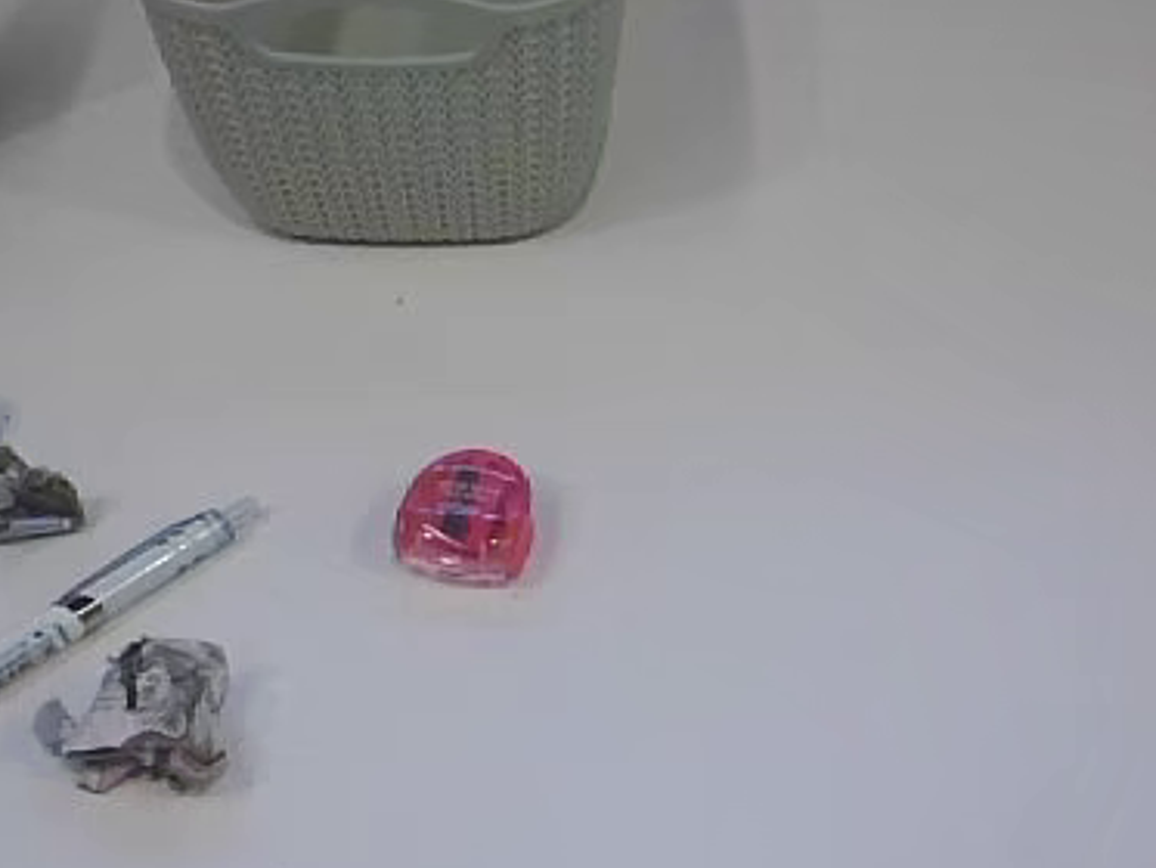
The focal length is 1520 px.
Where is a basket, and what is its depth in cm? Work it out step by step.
Pixel: (395, 106)
Endpoints: (184, 106), (608, 106)
Size in the image = 608 - 184 = 424 px
Real size: about 13.5 cm
Distance = focal length * real size / size in the image = 1520 * 13.5 / 424 = 48.4 cm
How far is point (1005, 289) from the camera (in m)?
0.518
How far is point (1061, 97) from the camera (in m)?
0.592
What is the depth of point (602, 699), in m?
0.407
